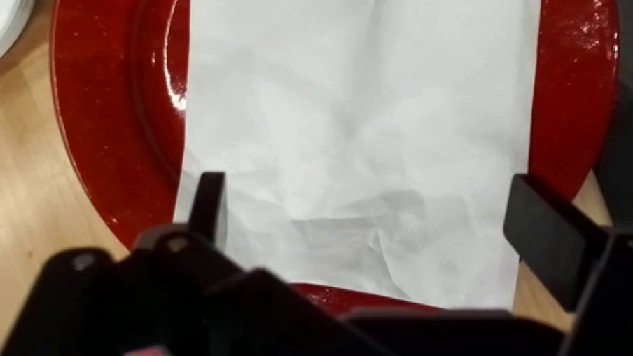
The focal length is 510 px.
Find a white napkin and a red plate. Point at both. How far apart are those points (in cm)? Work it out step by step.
White napkin: pixel (365, 43), depth ≈ 24.7 cm
Red plate: pixel (122, 3), depth ≈ 26.0 cm
Offset in the image plane ≈ 12.3 cm
Depth offset = 26.0 - 24.7 = 1.3 cm
Total distance = √(offset in the image plane² + depth offset²) = √(12.3² + 1.3²) = 12.4 cm
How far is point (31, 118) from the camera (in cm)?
29.1
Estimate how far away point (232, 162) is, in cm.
26.3
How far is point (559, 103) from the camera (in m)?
0.225
